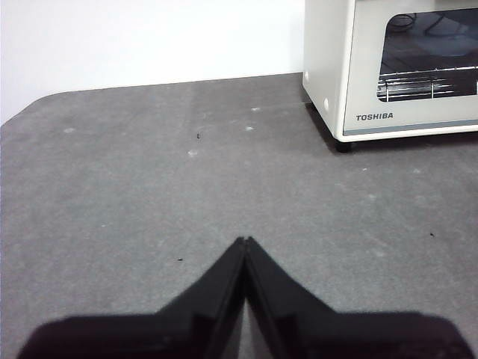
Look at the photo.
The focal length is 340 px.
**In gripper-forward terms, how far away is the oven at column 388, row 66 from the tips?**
0.263 meters

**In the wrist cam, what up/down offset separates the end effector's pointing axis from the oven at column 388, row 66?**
Up 0.057 meters

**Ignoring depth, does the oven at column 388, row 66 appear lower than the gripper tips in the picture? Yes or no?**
No

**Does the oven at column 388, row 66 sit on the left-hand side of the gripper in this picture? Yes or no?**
No

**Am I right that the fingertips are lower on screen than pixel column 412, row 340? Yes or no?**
No

